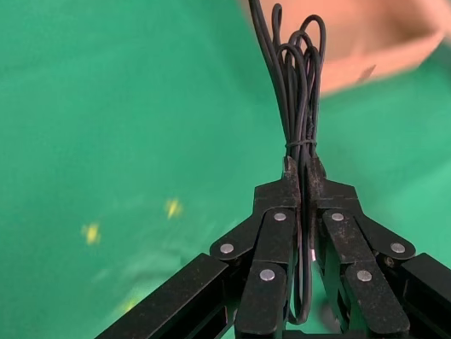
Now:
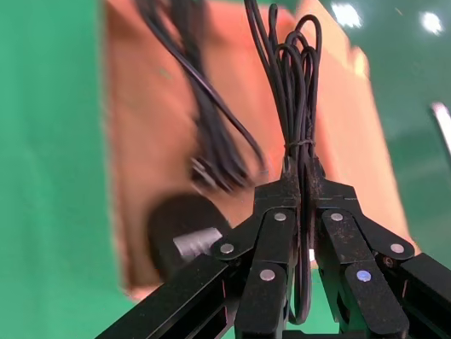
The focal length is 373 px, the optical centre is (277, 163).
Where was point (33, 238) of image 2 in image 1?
[212, 75]
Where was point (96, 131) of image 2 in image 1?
[227, 7]
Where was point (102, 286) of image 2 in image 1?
[265, 100]
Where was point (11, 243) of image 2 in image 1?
[200, 79]
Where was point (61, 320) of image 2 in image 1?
[246, 122]
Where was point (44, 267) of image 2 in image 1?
[225, 92]
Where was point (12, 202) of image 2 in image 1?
[192, 56]
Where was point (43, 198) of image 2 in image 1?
[209, 51]
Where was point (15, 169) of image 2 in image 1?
[187, 36]
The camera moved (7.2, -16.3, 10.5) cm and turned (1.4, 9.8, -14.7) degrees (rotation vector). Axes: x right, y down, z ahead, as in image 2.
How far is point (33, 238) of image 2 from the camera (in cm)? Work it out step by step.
Same point in image 1: (212, 75)
Lens distortion: small
Corrected for the turn = (212, 75) rotated by (-1.4, -9.8, 14.7) degrees = (170, 59)
Disparity in y = 59 - 238 = -179 px
Pixels from centre = 59 - 163 = -104 px
Depth = (focal length * move down - pixels from centre * move ahead) / disparity = (373 * (-16.3) - (-104) * 10.5) / (-179) = (-6079.9 - (-1092)) / (-179) = -4987.9 / (-179) = 27.9 cm
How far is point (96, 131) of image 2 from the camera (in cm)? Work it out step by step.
Same point in image 1: (227, 7)
Lens distortion: small
Corrected for the turn = (227, 7) rotated by (-1.4, -9.8, 14.7) degrees = (203, -3)
Disparity in y = -3 - 131 = -134 px
Pixels from centre = -3 - 163 = -166 px
Depth = (focal length * move down - pixels from centre * move ahead) / disparity = (373 * (-16.3) - (-166) * 10.5) / (-134) = (-6079.9 - (-1743)) / (-134) = -4336.9 / (-134) = 32.4 cm
